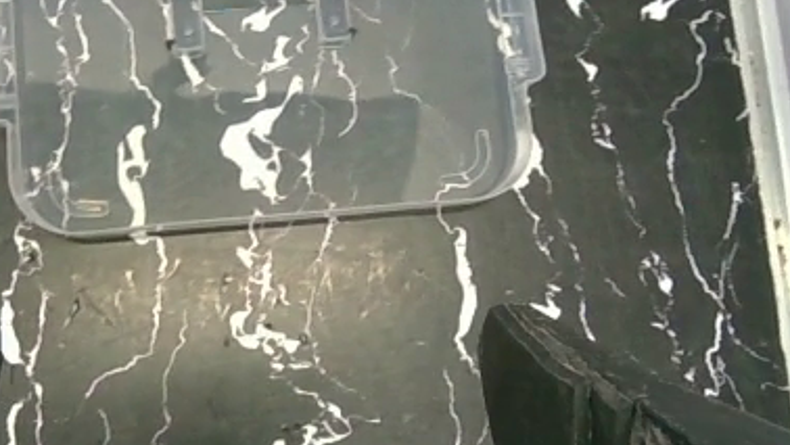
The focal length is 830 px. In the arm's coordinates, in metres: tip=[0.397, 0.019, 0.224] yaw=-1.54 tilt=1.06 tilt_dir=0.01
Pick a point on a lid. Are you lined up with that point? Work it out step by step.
Lid: at (243, 30)
Spot straight below the gripper: (235, 348)
Error right in the picture ≈ 0.002 m
Error up in the picture ≈ 0.143 m
Picture right, in the arm's axes = (cos(yaw), sin(yaw)) = (cos(-1.54), sin(-1.54)) = (0.031, -1.000)
Picture up, in the arm's axes = (-sin(yaw), cos(yaw)) = (1.000, 0.031)
Move = error right × picture right + error up × picture up = 0.002 × (0.031, -1.000) + 0.143 × (1.000, 0.031) = (0.143, 0.002) m
New position = tip + move = (0.397, 0.019) + (0.143, 0.002) = (0.540, 0.021) m
Distance to move = √(0.143² + 0.002²) = 0.143 m
Lined up (within 0.02 m)? 0.143 ≥ 0.02, so no
